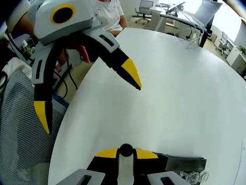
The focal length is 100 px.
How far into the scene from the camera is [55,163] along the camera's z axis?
12.7 cm

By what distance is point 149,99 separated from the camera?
0.198 m

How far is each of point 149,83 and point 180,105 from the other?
0.089 meters

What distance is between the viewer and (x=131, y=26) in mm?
2458

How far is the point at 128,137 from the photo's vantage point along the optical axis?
0.521 feet

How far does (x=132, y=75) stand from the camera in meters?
0.142

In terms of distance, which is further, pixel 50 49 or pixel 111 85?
pixel 111 85

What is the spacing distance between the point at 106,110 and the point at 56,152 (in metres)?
0.157

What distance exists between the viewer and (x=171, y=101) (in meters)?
0.191

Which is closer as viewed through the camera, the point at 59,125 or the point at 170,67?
the point at 59,125

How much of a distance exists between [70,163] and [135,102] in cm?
19.1

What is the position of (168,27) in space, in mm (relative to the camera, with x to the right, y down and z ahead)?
(1271, -1921, 2064)

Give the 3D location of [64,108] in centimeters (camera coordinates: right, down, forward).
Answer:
(-14.4, 3.5, 20.0)

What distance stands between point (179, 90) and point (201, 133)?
118 millimetres

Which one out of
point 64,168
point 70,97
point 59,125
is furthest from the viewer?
point 70,97

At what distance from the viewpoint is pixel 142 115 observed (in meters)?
0.179

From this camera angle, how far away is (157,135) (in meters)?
0.156
